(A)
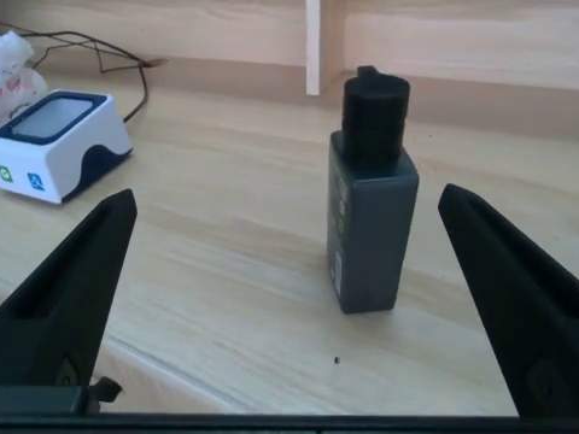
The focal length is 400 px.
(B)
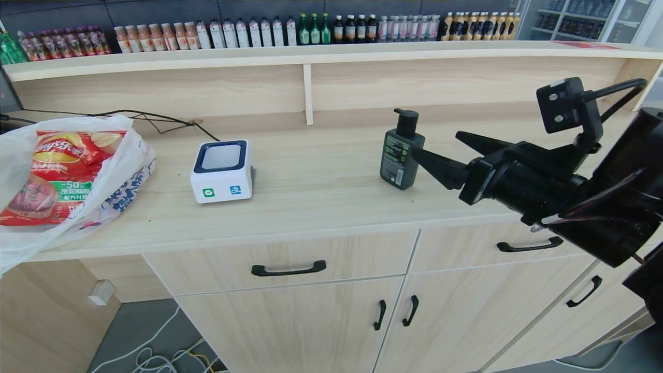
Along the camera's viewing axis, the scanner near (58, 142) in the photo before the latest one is three hundred fifty-three millimetres out.
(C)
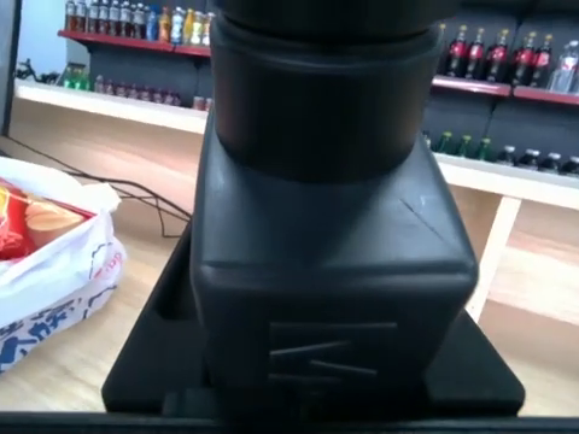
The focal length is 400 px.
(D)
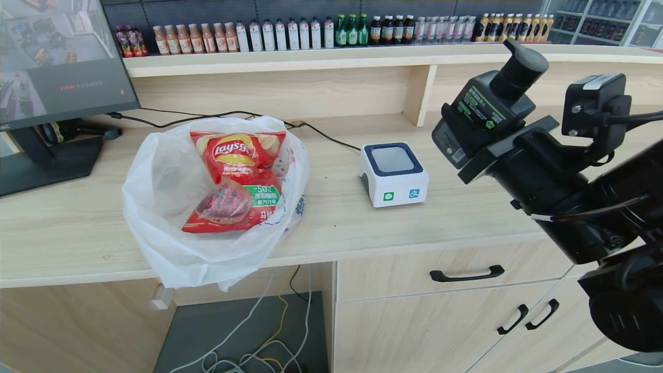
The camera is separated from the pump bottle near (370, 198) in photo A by two hundred three millimetres.
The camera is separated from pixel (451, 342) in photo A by two hundred forty-two millimetres.
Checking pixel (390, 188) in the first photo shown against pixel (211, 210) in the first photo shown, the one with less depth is pixel (390, 188) in the first photo shown.
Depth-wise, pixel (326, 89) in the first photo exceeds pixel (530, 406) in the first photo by four hundred fifty-three millimetres.
